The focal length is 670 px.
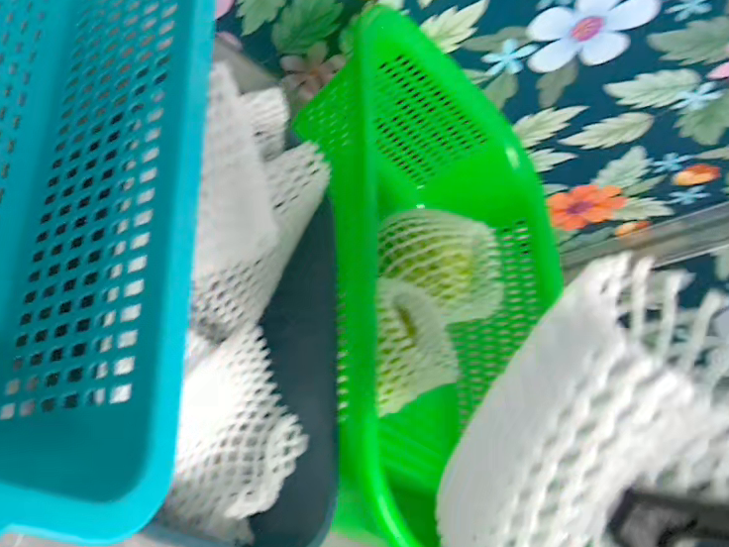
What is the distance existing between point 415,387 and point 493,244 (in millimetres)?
157

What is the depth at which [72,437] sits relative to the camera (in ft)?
0.775

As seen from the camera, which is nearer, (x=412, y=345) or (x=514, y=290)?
(x=412, y=345)

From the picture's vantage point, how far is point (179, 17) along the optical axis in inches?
12.38

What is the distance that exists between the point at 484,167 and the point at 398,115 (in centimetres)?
10.1

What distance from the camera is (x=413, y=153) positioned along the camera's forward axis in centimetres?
62.4

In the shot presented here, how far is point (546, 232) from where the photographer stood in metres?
0.636

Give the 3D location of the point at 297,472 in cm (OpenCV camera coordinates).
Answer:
(-3.8, 10.0, 36.3)

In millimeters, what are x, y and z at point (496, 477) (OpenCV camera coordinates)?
(39, 62, 239)

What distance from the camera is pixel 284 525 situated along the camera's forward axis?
0.343 metres

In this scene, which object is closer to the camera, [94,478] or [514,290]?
[94,478]

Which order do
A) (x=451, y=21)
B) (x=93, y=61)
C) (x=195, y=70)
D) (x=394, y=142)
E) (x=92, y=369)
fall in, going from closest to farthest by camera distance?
1. (x=92, y=369)
2. (x=195, y=70)
3. (x=93, y=61)
4. (x=451, y=21)
5. (x=394, y=142)

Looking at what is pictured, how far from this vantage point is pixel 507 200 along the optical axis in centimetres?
64.9

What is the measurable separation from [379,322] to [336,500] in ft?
0.338

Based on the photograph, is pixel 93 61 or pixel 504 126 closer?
pixel 93 61

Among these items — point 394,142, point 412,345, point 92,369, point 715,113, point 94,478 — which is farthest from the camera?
point 715,113

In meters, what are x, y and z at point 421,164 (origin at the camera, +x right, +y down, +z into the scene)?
(0.042, -0.092, 0.639)

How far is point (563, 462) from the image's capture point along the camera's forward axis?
8.74 inches

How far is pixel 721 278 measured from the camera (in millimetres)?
894

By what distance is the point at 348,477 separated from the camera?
0.364m

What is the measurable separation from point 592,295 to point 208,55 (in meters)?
0.187

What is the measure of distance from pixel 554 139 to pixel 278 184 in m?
0.404

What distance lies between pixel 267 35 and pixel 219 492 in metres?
0.351
